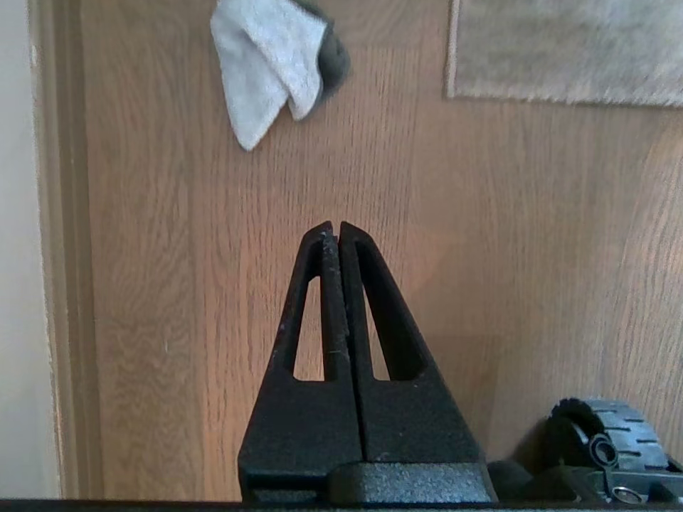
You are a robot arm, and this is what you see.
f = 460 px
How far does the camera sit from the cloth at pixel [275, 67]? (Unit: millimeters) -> It's about 443 mm away.
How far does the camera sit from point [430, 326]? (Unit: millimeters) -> It's about 576 mm away.
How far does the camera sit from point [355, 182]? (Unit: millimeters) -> It's about 537 mm away.
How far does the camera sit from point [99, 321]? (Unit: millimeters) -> It's about 534 mm away.
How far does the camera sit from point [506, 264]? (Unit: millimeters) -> It's about 569 mm away.
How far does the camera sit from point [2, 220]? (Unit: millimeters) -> It's about 378 mm away.
